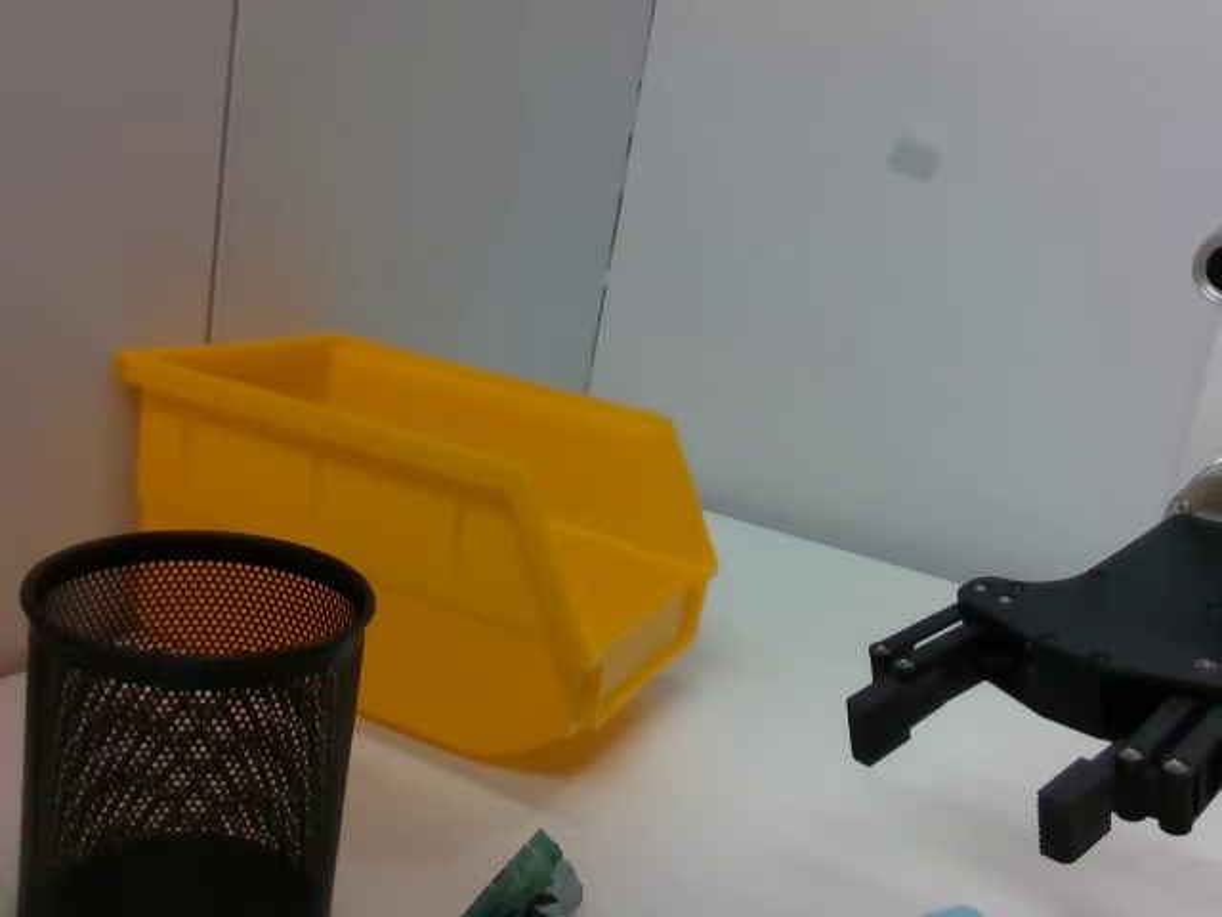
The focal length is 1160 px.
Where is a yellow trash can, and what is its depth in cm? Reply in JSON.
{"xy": [442, 554], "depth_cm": 41.3}
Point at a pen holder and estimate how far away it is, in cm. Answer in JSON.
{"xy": [182, 726], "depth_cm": 26.1}
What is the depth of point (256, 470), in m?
0.44
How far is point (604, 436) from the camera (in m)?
0.52
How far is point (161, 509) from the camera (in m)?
0.47
